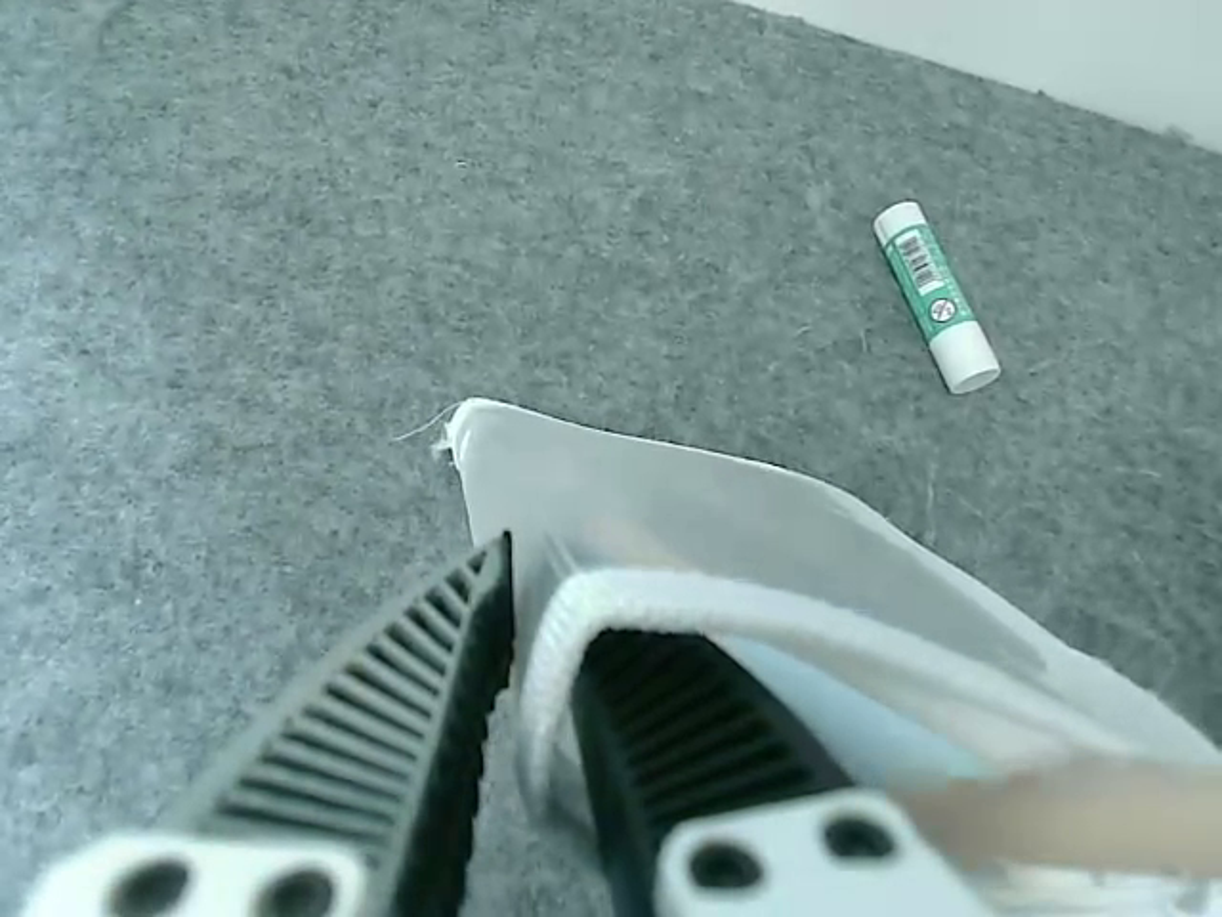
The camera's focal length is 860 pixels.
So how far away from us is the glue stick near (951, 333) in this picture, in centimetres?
38.4 cm.
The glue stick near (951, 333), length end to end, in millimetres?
99 mm.
